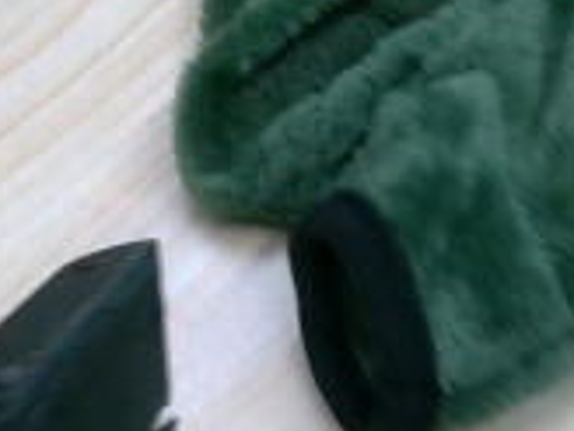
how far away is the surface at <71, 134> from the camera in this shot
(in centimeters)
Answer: 19.8 centimeters
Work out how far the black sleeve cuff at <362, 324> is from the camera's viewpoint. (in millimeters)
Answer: 148 millimeters
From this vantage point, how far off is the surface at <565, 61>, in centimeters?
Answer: 15.0 centimeters
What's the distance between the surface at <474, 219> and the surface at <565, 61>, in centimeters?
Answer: 3.9 centimeters
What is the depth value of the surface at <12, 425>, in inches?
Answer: 2.5 inches
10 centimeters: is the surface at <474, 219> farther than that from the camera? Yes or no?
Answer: Yes
